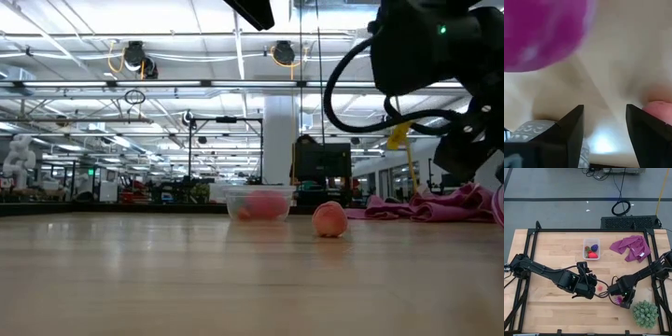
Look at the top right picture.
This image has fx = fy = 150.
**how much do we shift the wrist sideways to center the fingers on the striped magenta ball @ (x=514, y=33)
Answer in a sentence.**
The arm's lateral step to align the jaws with the striped magenta ball @ (x=514, y=33) is 3 centimetres left.

